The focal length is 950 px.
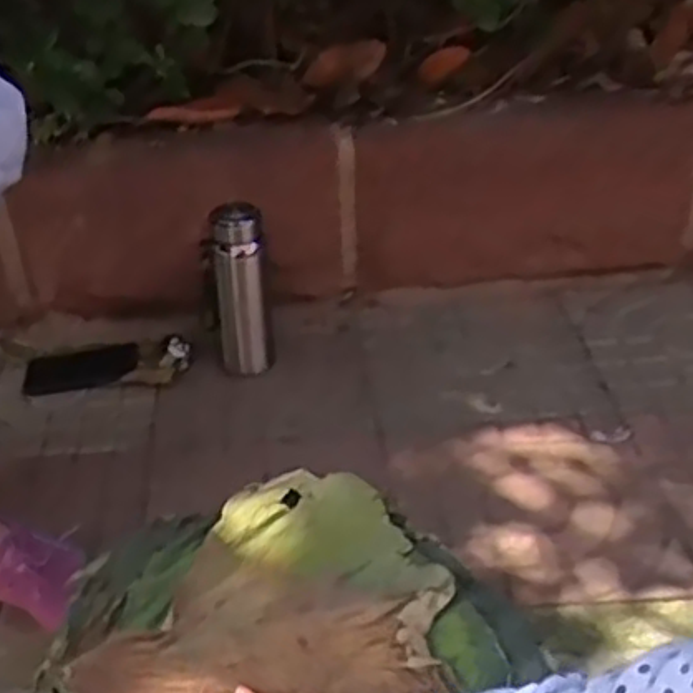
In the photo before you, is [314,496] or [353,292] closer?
[314,496]

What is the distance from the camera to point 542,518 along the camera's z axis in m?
1.098

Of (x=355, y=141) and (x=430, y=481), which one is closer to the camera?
(x=430, y=481)

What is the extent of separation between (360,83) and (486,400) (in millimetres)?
501

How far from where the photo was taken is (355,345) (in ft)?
4.728

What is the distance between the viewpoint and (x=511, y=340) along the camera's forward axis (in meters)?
1.357

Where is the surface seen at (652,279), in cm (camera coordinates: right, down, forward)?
(44.0, -9.7, 148.2)

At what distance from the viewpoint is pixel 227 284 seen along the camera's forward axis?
49.45 inches

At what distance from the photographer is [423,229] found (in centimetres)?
140.3

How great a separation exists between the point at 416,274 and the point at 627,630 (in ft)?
2.092

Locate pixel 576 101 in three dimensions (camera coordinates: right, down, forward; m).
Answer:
(0.306, -0.333, 1.371)

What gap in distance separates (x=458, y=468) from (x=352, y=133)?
1.583 ft

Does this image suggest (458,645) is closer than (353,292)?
Yes

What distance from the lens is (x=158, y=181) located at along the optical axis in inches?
53.32

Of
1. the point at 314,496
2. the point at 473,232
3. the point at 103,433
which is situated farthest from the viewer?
the point at 473,232

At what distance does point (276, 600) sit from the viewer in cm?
72.4

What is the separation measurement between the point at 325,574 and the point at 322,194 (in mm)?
755

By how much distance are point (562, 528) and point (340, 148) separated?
59.8 centimetres

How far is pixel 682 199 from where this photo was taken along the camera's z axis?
1.408 metres

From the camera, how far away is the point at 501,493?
113.9 cm

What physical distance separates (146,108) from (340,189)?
1.037 ft

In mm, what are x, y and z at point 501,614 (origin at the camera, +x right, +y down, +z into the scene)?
(110, 195, 708)

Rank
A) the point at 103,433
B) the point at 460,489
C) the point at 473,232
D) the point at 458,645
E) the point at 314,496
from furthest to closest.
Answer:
the point at 473,232, the point at 103,433, the point at 460,489, the point at 314,496, the point at 458,645
